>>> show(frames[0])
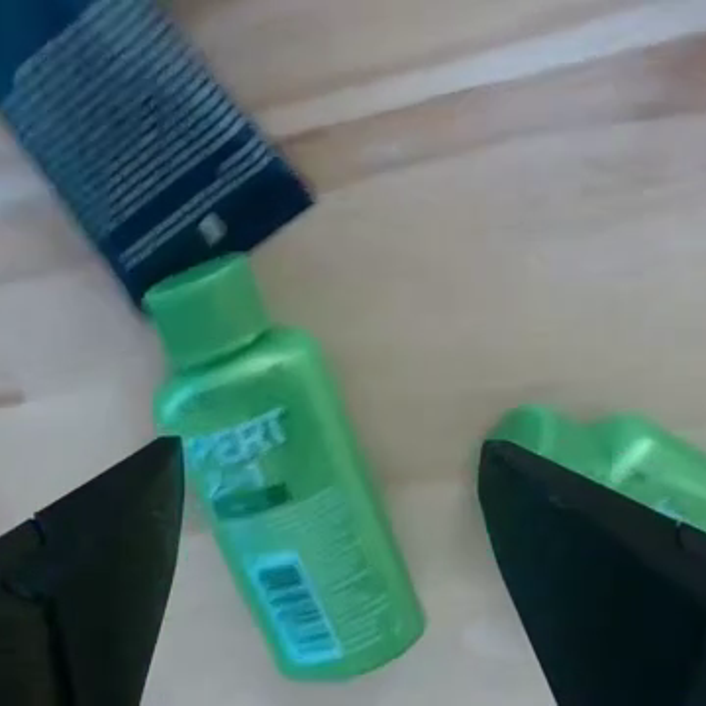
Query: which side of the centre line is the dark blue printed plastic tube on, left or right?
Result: left
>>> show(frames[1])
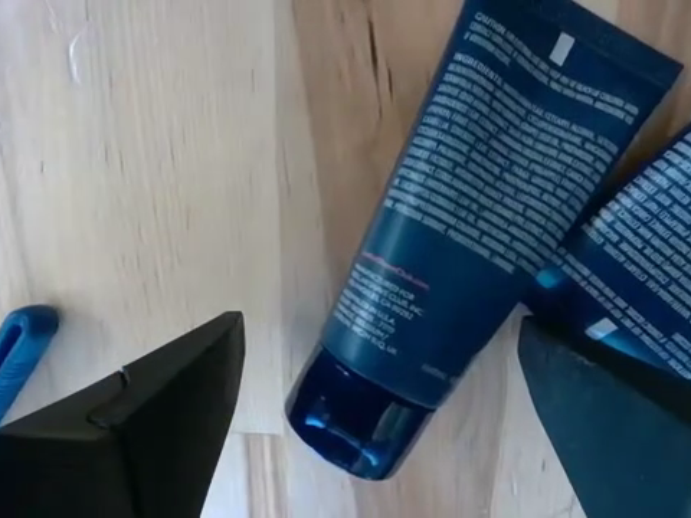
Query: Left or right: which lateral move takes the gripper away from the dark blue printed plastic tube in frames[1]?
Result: left
